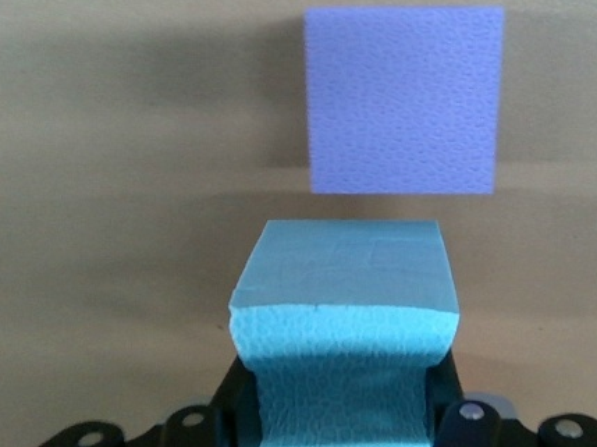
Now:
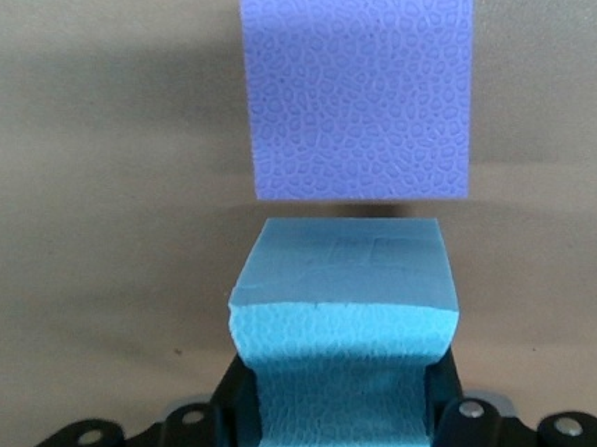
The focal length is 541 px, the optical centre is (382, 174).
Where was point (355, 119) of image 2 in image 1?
[399, 125]
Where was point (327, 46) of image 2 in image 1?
[378, 64]
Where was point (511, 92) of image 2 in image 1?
[526, 99]
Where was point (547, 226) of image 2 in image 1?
[555, 218]
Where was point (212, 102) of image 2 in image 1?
[259, 104]
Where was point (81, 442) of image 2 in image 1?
on the gripper
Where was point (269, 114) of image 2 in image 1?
[326, 121]
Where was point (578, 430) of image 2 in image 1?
on the gripper
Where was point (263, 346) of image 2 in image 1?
moved
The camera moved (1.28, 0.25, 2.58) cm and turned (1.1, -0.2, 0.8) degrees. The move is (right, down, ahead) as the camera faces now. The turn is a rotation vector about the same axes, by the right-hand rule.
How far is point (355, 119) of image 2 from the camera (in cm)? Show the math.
Match in image 1: (399, 125)
Lens distortion: small
Without the rotation = (399, 125) rotated by (-1.1, 0.2, -0.8) degrees = (400, 135)
Shift in x = 400 − 355 = 45 px
Pixels from centre = 400 − 382 = 18 px
Depth = (focal length × move right − pixels from centre × move ahead) ÷ shift = (541 × 1.28 − 18 × 2.58) ÷ 45 = (692.48 − 46.44) ÷ 45 = 646.04 ÷ 45 = 14.4 cm
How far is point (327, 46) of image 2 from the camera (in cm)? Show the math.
Match in image 1: (378, 64)
Lens distortion: small
Without the rotation = (378, 64) rotated by (-1.1, 0.2, -0.8) degrees = (378, 75)
Shift in x = 378 − 327 = 51 px
Pixels from centre = 378 − 382 = -4 px
Depth = (focal length × move right − pixels from centre × move ahead) ÷ shift = (541 × 1.28 − (-4) × 2.58) ÷ 51 = (692.48 − (-10.32)) ÷ 51 = 702.8 ÷ 51 = 13.8 cm
